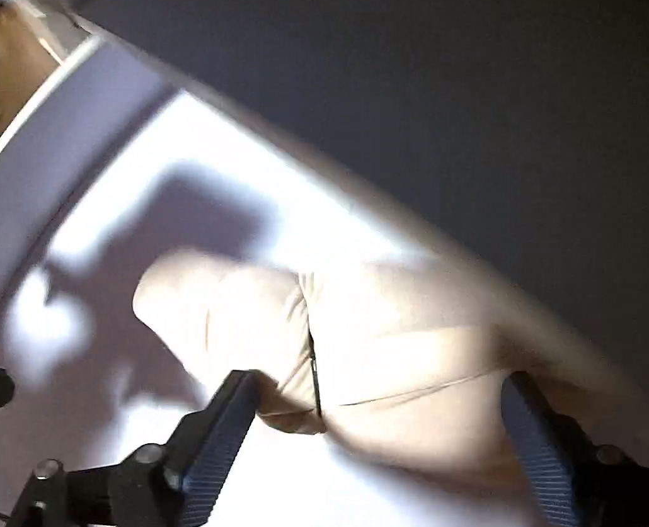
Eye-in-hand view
depth of the point at (523, 447)
Give it in millimeters.
Answer: Around 88 millimetres.
From the camera, how far is the point at (230, 502), in millimeters?
Answer: Around 163 millimetres.
Is the point at (498, 508) less than 210 millimetres out from the lens? Write 1 for yes and 0 for no.
Answer: 1
How much distance lies between the point at (230, 502) and the point at (551, 473), point to point, in millimeters?
Answer: Around 154 millimetres.
